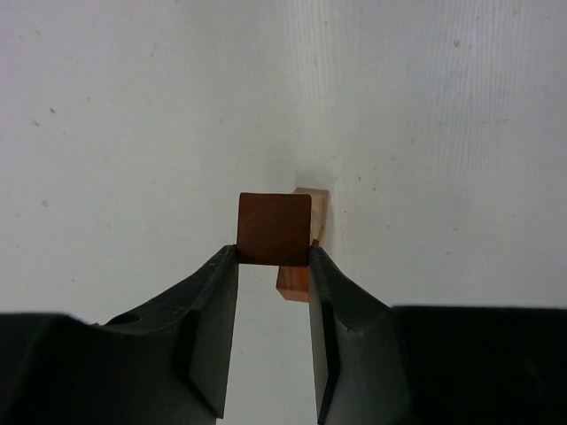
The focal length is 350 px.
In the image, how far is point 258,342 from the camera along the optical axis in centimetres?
38.5

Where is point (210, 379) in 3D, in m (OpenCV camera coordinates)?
(-0.022, 0.045, 0.094)

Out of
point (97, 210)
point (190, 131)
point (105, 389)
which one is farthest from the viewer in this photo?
point (97, 210)

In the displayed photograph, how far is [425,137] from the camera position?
28.4 cm

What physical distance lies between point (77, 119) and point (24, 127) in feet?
0.216

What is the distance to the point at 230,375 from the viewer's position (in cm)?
41.0

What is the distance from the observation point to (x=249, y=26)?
0.284 m

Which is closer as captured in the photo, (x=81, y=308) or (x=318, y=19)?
(x=318, y=19)

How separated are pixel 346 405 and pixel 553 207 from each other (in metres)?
0.303

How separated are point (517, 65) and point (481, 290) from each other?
191mm

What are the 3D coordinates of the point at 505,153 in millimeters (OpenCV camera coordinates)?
(174, -50, 276)

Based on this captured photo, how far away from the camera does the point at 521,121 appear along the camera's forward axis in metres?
0.266

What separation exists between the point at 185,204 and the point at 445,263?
0.256m

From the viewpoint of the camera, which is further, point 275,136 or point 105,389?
point 275,136

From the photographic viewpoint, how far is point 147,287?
391 millimetres

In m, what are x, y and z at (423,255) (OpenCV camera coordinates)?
(0.123, 0.037, 0.315)

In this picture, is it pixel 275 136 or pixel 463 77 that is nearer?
pixel 463 77

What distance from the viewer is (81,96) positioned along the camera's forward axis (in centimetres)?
33.2

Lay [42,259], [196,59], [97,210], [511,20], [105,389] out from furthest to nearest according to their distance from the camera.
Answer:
[42,259], [97,210], [196,59], [511,20], [105,389]

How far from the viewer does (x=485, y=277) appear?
311 mm

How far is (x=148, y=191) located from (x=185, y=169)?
0.164ft

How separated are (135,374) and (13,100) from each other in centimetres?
41.5

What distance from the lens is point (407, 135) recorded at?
28.6cm
